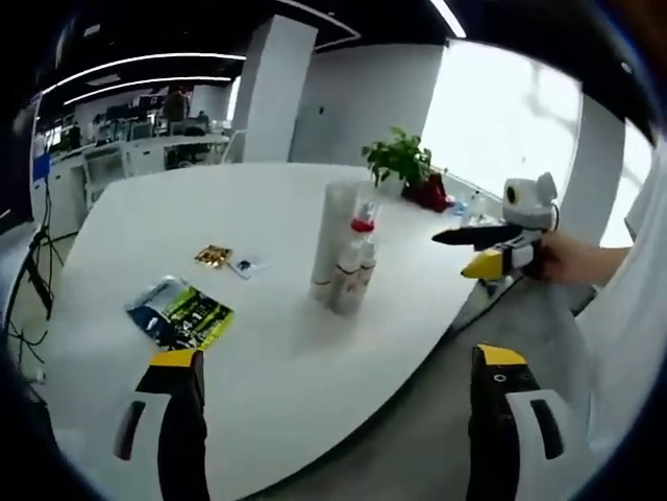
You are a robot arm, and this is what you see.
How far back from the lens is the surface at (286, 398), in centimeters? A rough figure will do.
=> Around 21 centimeters
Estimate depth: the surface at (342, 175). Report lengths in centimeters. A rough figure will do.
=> Around 125 centimeters
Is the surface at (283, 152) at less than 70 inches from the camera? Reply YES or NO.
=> NO
